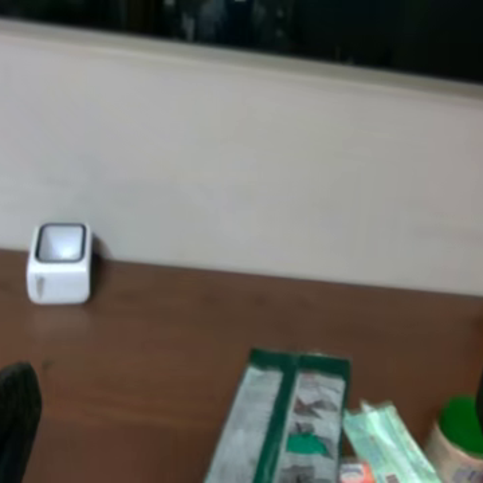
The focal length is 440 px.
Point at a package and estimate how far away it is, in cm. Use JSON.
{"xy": [278, 444], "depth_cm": 46.3}
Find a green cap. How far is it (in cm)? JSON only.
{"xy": [458, 421], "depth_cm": 47.5}
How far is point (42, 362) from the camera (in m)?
0.57
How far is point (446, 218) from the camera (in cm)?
77.2
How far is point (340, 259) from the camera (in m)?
0.81
